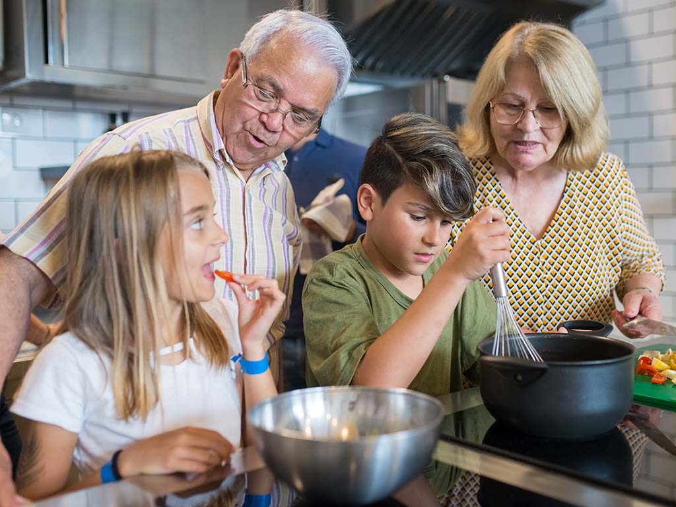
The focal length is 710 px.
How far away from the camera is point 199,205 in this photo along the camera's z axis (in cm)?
102

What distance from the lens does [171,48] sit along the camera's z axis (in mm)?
2639

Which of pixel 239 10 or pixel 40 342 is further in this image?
pixel 239 10

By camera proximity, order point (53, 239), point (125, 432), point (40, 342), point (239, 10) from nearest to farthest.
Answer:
1. point (125, 432)
2. point (53, 239)
3. point (40, 342)
4. point (239, 10)

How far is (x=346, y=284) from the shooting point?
1229mm

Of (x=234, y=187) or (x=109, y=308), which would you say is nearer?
(x=109, y=308)

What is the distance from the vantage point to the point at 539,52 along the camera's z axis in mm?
1489

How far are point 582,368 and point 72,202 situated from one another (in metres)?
0.72

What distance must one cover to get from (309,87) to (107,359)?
608 millimetres

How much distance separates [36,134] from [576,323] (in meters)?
2.25

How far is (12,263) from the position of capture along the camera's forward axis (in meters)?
1.13

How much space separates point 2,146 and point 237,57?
1641mm

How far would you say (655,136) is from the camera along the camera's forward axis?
2.99 metres

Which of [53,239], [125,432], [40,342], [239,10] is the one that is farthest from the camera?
[239,10]

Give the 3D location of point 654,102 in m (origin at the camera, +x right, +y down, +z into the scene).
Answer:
(1.34, -0.64, 2.99)

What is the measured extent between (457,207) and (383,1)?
6.17 ft

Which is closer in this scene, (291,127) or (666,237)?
(291,127)

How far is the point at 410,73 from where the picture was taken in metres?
3.42

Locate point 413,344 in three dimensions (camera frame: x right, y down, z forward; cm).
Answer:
(11, 13, 104)

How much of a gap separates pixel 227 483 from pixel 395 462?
9.3 inches

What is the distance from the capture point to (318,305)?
3.95ft

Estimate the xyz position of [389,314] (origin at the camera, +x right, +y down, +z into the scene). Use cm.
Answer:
(9, 11, 126)

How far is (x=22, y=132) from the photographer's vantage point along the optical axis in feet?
8.77
